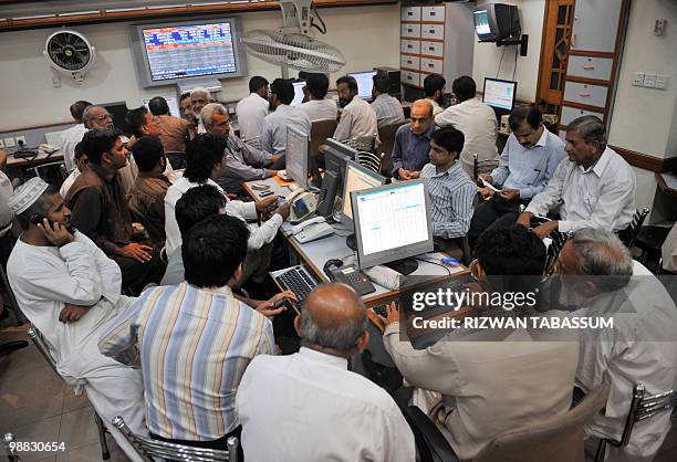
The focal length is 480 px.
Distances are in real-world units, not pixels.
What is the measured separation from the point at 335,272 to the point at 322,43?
1.14 m

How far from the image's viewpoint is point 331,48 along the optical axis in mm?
2455

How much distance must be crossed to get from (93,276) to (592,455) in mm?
2293

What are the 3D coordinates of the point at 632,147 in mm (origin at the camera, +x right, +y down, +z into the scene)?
(2440, -694, 3990)

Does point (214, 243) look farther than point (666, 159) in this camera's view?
No

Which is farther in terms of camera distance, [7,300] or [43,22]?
[43,22]

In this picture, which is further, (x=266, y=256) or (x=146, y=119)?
(x=146, y=119)

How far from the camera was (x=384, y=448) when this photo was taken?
1.26 metres

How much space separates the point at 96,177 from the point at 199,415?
1.96 m

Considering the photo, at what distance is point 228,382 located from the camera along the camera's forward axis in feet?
5.13

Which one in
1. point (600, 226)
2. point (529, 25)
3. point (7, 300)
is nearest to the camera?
point (600, 226)

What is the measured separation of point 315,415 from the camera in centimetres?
122

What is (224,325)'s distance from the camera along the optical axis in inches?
60.8

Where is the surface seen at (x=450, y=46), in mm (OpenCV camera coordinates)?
(1423, -2334, 6086)

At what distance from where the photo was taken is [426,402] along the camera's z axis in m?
1.82

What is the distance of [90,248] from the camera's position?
87.0 inches

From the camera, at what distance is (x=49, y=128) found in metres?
5.75

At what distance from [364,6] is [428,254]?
5466 millimetres

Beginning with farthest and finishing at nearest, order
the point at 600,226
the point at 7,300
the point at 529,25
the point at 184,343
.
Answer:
the point at 529,25, the point at 7,300, the point at 600,226, the point at 184,343

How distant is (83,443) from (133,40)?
4941mm

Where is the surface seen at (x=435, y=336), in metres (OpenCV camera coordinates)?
(0.40, 0.43, 1.97)

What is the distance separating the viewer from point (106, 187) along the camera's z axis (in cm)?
300

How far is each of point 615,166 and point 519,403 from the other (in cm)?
194
